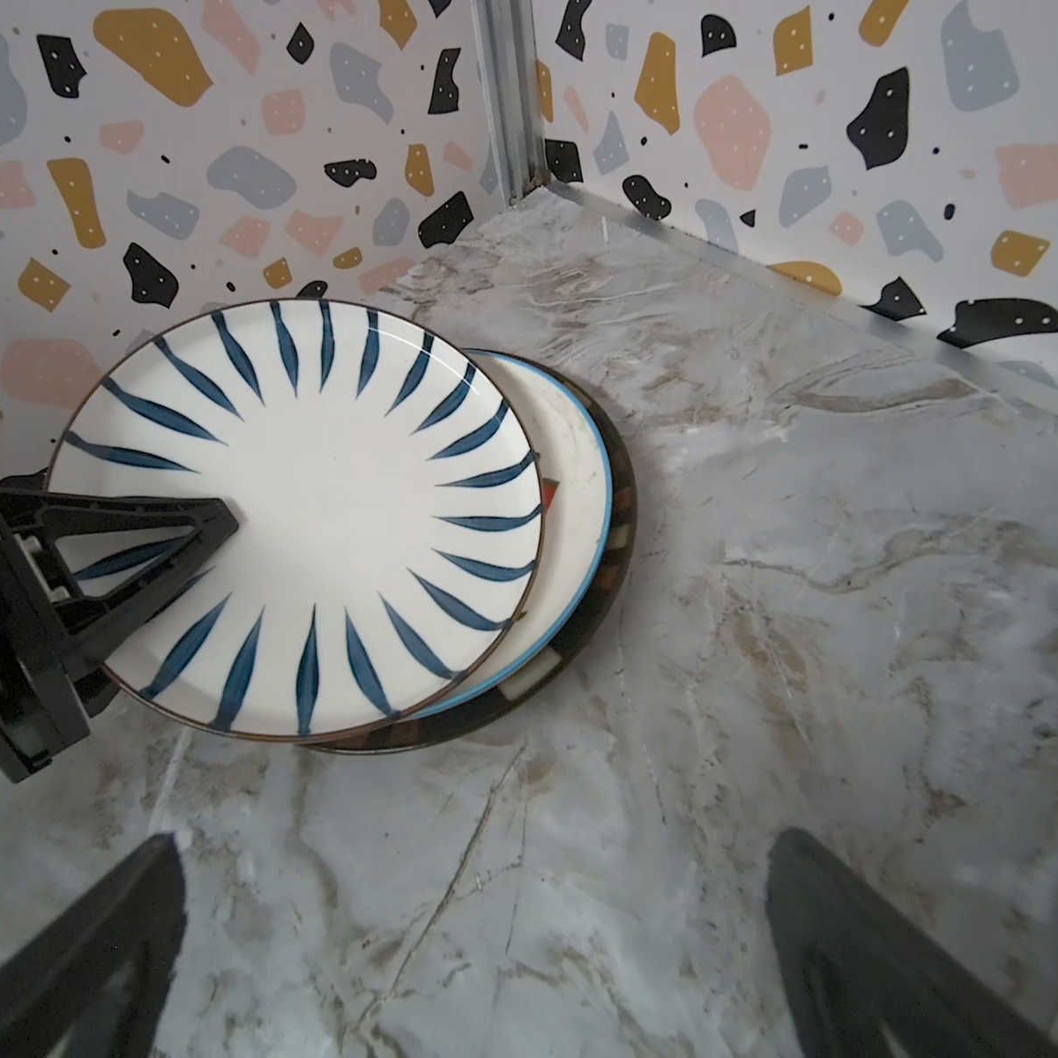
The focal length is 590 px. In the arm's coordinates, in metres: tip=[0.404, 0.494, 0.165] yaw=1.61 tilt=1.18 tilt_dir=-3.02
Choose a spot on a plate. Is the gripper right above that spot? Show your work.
Plate: pixel (306, 409)
Spot straight below the gripper: (549, 966)
Error right in the picture ≈ -0.094 m
Error up in the picture ≈ 0.204 m
Picture right, in the arm's axes = (cos(yaw), sin(yaw)) = (cos(1.61), sin(1.61)) = (-0.039, 0.999)
Picture up, in the arm's axes = (-sin(yaw), cos(yaw)) = (-0.999, -0.039)
Move = error right × picture right + error up × picture up = -0.094 × (-0.039, 0.999) + 0.204 × (-0.999, -0.039) = (-0.200, -0.102) m
Target = tip + move = (0.404, 0.494) + (-0.200, -0.102) = (0.204, 0.392) m
Length of the move = √((-0.200)² + (-0.102)²) = 0.225 m
Lined up (within 0.02 m)? 0.225 ≥ 0.02, so no
